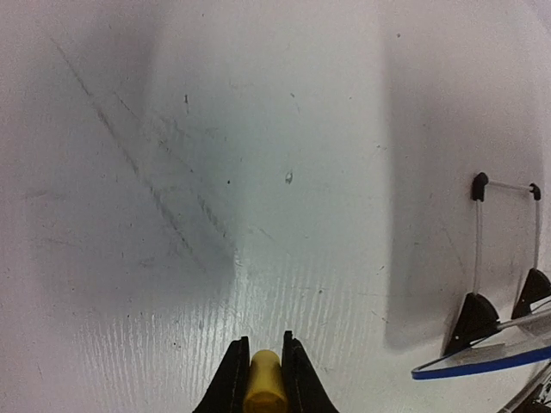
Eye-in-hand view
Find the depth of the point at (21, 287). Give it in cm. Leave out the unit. 10.3
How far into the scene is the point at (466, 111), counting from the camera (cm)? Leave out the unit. 19.7
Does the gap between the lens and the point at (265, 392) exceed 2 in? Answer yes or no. Yes.
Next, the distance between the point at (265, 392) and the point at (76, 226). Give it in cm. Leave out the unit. 10.6
